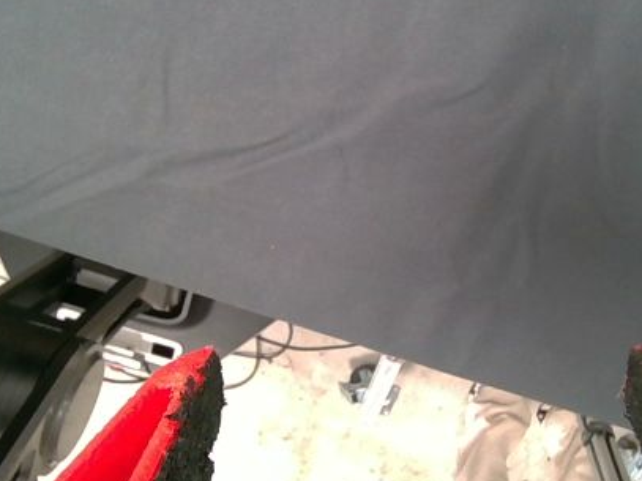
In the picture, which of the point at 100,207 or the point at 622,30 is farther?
the point at 100,207

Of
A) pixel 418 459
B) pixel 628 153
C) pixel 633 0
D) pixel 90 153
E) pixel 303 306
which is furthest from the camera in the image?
pixel 418 459

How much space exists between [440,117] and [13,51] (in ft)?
0.556

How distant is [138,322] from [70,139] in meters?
0.863

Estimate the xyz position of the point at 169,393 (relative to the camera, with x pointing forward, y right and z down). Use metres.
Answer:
(0.085, -0.020, 0.021)

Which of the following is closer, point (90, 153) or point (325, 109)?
point (325, 109)

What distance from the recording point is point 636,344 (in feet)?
0.910

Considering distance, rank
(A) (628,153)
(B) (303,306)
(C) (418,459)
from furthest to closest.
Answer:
(C) (418,459)
(B) (303,306)
(A) (628,153)

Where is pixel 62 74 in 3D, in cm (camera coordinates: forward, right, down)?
(24.7, -10.2, -6.6)

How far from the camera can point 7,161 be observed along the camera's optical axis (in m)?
0.269

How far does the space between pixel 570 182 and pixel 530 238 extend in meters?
0.030

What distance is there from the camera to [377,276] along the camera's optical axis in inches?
10.91

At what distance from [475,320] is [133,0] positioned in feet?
0.651

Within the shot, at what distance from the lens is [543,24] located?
0.215m

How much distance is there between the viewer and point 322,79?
23.6 cm

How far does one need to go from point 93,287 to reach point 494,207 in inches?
29.46

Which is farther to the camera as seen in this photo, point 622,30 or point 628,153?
point 628,153

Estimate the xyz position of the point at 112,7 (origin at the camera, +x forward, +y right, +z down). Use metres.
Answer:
(0.231, -0.078, -0.088)

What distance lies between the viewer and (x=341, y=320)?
291mm

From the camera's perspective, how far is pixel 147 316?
3.512 ft

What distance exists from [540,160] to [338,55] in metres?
0.091

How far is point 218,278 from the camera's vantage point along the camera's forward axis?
286 mm

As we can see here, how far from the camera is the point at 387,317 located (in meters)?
0.288
